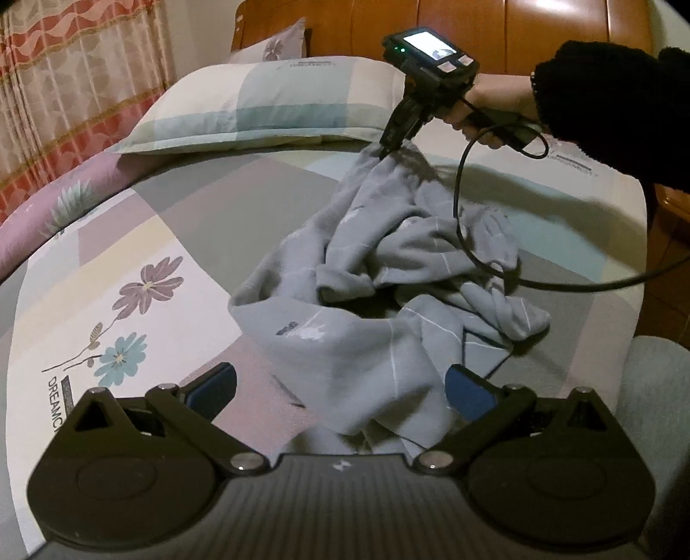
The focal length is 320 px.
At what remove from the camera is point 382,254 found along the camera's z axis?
0.24 metres

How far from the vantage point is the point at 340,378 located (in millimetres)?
147

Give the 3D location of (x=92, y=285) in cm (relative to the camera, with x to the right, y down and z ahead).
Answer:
(-36.4, -0.8, 36.3)

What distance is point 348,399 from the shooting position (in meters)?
0.14

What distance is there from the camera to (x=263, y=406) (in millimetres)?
215

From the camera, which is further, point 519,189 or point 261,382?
point 519,189

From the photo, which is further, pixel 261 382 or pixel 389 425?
pixel 261 382

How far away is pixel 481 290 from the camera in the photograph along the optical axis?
22.5 centimetres

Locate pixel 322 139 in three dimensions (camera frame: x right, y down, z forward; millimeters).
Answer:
(-40, -295, 576)

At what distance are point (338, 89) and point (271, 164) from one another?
0.20 meters

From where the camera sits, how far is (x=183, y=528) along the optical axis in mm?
36

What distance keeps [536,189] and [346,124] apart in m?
0.34

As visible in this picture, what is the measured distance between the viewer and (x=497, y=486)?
0.05m

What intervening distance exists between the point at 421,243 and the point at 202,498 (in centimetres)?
22.7

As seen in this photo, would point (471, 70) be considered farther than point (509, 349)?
Yes

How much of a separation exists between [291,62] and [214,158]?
285 millimetres

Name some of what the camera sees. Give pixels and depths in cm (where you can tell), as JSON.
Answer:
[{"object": "patchwork bed sheet", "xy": [207, 224], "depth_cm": 42.4}, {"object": "checked pillow", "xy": [276, 99], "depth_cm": 54.5}, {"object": "black cable", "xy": [560, 286]}, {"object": "wooden headboard", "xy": [495, 26]}, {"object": "pink quilt", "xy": [47, 215]}]

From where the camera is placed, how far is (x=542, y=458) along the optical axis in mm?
51
